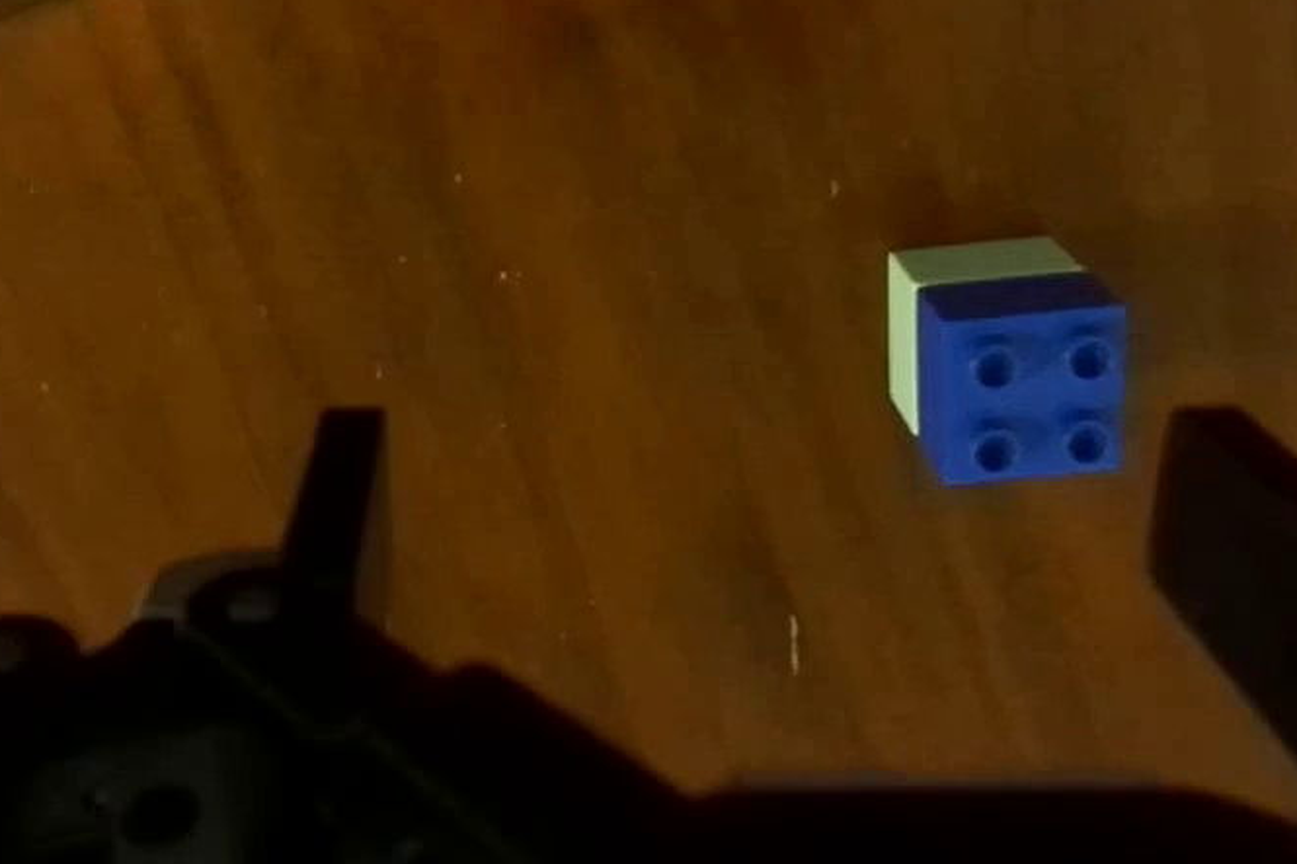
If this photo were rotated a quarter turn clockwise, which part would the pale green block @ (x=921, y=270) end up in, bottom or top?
bottom
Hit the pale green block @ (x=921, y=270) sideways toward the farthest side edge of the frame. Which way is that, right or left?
left
